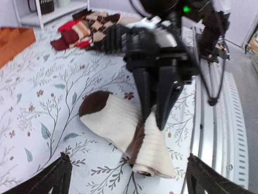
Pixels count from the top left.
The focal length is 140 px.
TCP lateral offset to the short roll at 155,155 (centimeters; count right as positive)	3
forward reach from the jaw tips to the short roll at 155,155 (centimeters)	3
